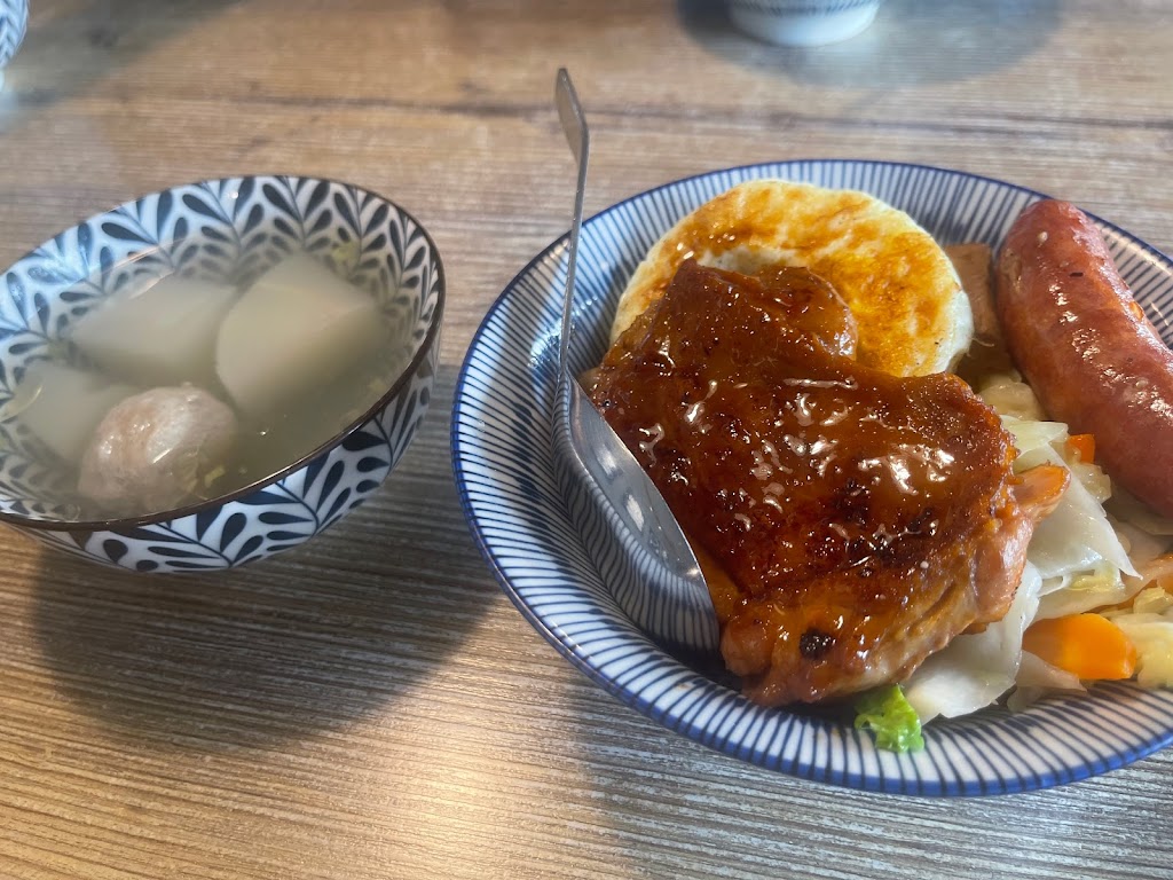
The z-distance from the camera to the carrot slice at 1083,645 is 10.4 inches.
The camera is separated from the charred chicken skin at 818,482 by 10.4 inches.
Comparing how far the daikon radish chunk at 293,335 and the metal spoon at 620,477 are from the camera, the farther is the daikon radish chunk.
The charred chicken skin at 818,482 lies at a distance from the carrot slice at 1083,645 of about 2.9 inches.
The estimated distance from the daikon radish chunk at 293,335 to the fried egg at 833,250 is 6.4 inches.
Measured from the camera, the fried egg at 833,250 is 13.2 inches away.
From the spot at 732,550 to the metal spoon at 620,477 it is 1.4 inches.
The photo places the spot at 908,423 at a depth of 10.5 inches.
